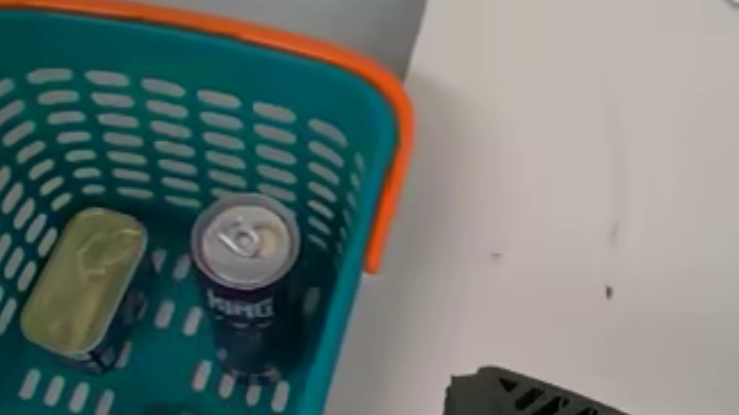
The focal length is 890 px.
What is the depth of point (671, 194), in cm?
46.0
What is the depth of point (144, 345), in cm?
60.2
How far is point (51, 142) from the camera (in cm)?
56.8
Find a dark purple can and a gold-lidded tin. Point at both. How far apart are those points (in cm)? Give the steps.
Dark purple can: pixel (245, 236), depth ≈ 45.5 cm
Gold-lidded tin: pixel (92, 293), depth ≈ 56.5 cm
Offset in the image plane ≈ 10.0 cm
Depth offset = 56.5 - 45.5 = 11.0 cm
Straight-line distance = sqrt(offset in the image plane^2 + depth offset^2) = sqrt(10.0^2 + 11.0^2) = 14.9 cm
